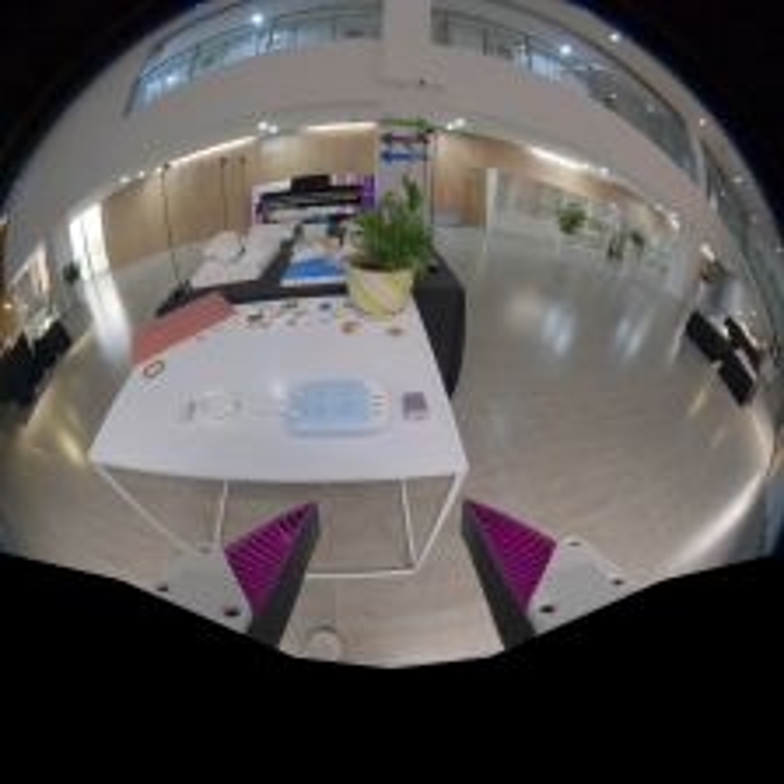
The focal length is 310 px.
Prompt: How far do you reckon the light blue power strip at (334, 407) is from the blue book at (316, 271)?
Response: roughly 74.7 cm

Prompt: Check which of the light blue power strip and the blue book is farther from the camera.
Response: the blue book

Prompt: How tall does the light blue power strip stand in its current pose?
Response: roughly 3.5 cm

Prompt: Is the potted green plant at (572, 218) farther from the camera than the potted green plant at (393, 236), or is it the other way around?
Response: the potted green plant at (572, 218)

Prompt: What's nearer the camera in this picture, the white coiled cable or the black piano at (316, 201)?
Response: the white coiled cable

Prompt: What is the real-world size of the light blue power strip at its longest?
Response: roughly 17.2 cm

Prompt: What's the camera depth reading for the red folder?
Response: roughly 82.9 cm

